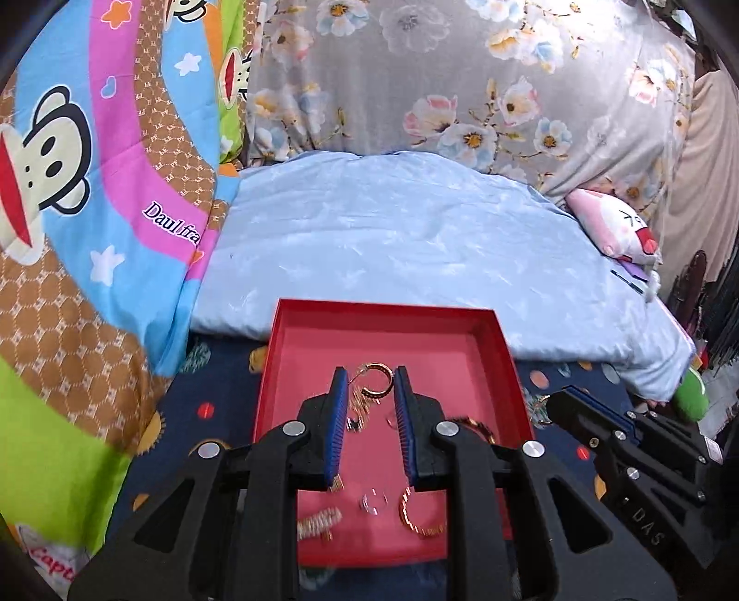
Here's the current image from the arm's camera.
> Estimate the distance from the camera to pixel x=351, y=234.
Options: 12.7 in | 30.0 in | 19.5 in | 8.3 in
19.5 in
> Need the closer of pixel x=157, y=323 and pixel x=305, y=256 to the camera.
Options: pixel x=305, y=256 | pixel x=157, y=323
pixel x=157, y=323
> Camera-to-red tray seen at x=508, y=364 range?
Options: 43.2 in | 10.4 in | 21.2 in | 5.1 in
10.4 in
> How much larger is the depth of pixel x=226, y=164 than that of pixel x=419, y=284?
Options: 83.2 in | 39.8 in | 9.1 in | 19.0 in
9.1 in
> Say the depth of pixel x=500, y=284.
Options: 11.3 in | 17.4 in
17.4 in
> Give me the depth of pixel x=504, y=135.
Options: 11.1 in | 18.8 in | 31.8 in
31.8 in
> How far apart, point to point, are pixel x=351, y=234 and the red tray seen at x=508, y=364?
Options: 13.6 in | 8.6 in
13.6 in
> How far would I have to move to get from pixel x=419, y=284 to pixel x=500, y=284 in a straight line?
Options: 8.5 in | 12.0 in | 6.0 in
6.0 in
